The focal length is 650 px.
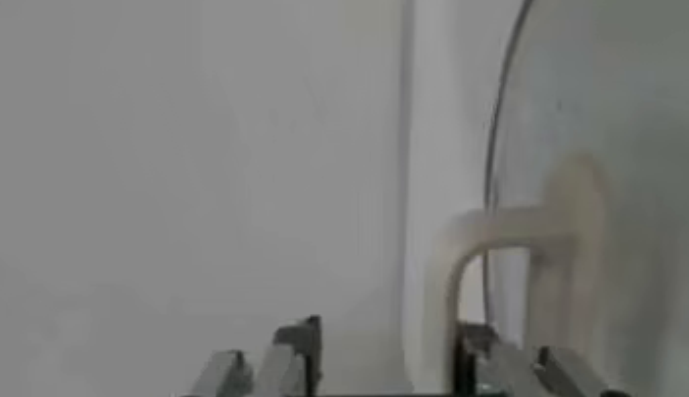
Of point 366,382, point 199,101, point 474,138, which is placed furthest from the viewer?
point 366,382

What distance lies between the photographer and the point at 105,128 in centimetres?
49.3

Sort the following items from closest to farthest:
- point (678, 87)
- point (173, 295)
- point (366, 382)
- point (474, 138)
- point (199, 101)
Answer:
point (678, 87) → point (474, 138) → point (199, 101) → point (173, 295) → point (366, 382)

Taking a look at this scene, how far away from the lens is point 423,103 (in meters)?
0.471

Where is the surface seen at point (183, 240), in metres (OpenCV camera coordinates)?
(-0.132, 0.034, 0.532)

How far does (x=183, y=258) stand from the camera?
537 millimetres

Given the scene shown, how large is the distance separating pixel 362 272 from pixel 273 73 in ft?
0.614

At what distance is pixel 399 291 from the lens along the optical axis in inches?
22.63

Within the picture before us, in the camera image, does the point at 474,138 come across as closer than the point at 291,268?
Yes

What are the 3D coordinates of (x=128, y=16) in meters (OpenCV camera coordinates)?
(-0.158, -0.133, 0.468)

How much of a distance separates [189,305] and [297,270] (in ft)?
0.317

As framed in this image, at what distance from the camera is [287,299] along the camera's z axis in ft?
1.846

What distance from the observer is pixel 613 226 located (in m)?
0.236

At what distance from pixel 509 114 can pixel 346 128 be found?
0.225 meters

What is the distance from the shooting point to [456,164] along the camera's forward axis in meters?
0.397

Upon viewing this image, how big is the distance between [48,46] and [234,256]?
21.6 cm

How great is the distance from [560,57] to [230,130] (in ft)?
1.009

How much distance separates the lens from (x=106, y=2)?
0.463 metres

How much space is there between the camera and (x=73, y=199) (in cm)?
50.8

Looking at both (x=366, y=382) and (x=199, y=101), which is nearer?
(x=199, y=101)

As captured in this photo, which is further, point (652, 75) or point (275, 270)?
point (275, 270)

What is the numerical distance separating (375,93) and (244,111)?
105mm

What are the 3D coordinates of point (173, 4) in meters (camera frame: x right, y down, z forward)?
(-0.125, -0.142, 0.470)
